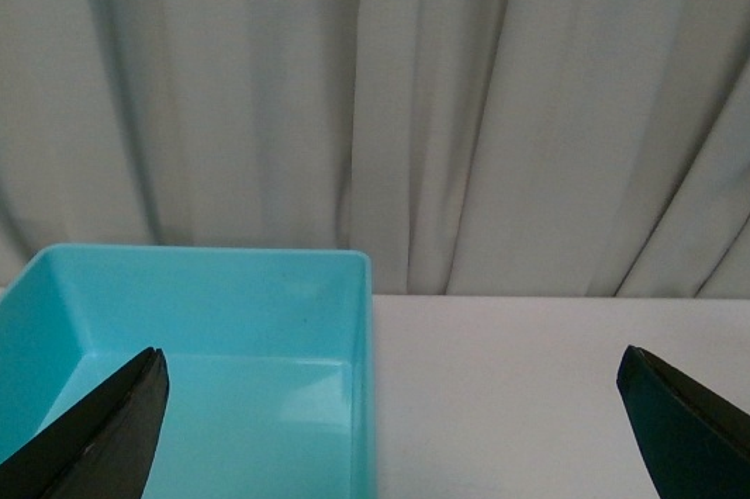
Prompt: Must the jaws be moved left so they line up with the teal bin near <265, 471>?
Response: yes

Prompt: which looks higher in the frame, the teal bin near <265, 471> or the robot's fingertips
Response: the robot's fingertips

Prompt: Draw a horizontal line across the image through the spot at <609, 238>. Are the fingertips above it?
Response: no

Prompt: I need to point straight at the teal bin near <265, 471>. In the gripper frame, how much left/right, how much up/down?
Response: 54 millimetres to the left, then 252 millimetres down

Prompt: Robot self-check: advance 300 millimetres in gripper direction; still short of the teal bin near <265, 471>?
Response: no

